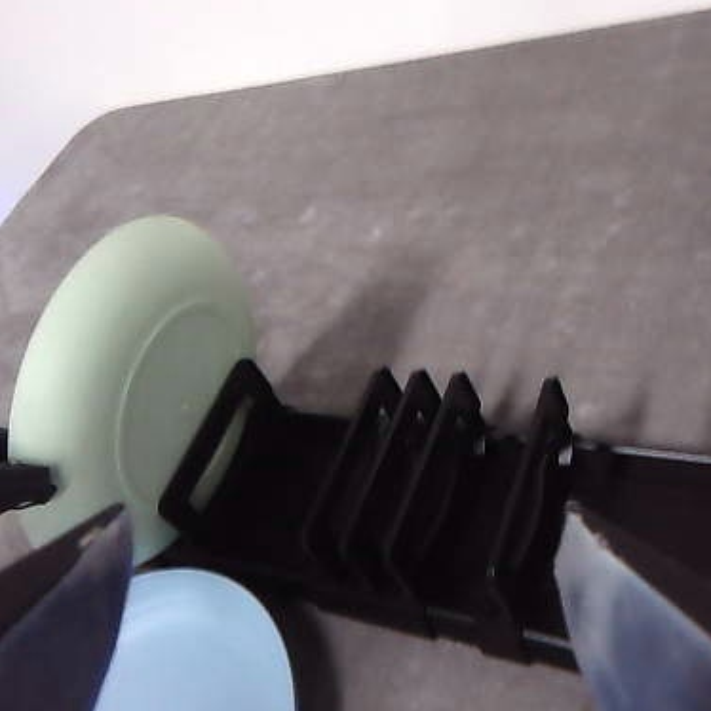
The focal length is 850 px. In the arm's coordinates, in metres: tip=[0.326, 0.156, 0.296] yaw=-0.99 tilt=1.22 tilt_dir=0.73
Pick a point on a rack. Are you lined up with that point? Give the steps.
Rack: pixel (485, 497)
Going straight down, the gripper lands: below the picture
Gap right in the picture ~ -0.027 m
Gap up in the picture ~ 0.202 m
Picture right, in the arm's axes = (cos(yaw), sin(yaw)) = (cos(-0.99), sin(-0.99)) = (0.549, -0.836)
Picture up, in the arm's axes = (-sin(yaw), cos(yaw)) = (0.836, 0.549)
Move = gap right * picture right + gap up * picture up = -0.027 * (0.549, -0.836) + 0.202 * (0.836, 0.549) = (0.154, 0.133) m
Target = tip + move = (0.326, 0.156) + (0.154, 0.133) = (0.480, 0.289) m
Distance to move = sqrt(0.154**2 + 0.133**2) = 0.203 m
Lined up (within 0.02 m)? 0.203 >= 0.02, so no
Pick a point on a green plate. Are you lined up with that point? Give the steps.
Green plate: pixel (115, 375)
Going straight down, the gripper lands: below the picture
Gap right in the picture ~ -0.174 m
Gap up in the picture ~ 0.220 m
Picture right, in the arm's axes = (cos(yaw), sin(yaw)) = (cos(-0.99), sin(-0.99)) = (0.549, -0.836)
Picture up, in the arm's axes = (-sin(yaw), cos(yaw)) = (0.836, 0.549)
Move = gap right * picture right + gap up * picture up = -0.174 * (0.549, -0.836) + 0.220 * (0.836, 0.549) = (0.088, 0.266) m
Target = tip + move = (0.326, 0.156) + (0.088, 0.266) = (0.414, 0.422) m
Distance to move = sqrt(0.088**2 + 0.266**2) = 0.280 m
Lined up (within 0.02 m)? 0.280 >= 0.02, so no
